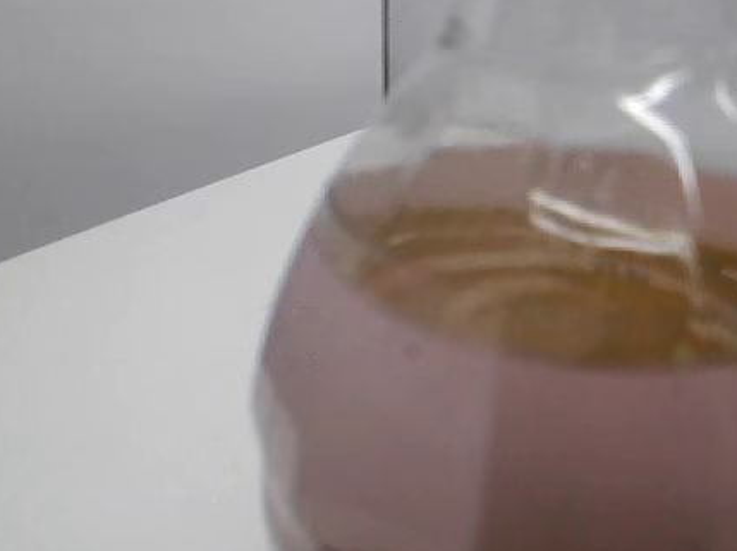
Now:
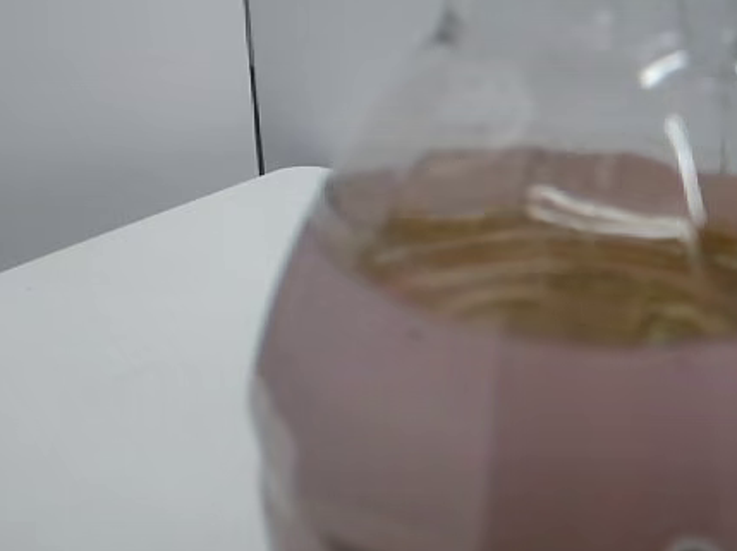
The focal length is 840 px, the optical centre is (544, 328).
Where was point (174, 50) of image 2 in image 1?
[319, 22]
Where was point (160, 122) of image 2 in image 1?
[304, 89]
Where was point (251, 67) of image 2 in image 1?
[384, 38]
